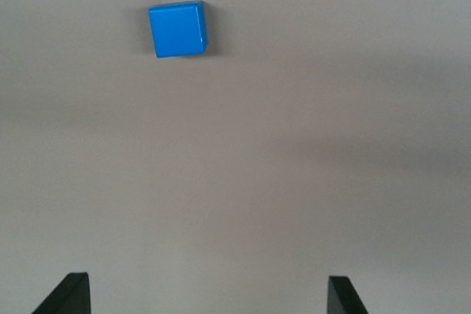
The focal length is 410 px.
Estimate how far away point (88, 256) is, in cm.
58.2
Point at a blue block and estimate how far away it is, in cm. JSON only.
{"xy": [178, 23], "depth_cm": 40.3}
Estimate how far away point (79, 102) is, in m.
0.49
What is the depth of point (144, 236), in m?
0.56
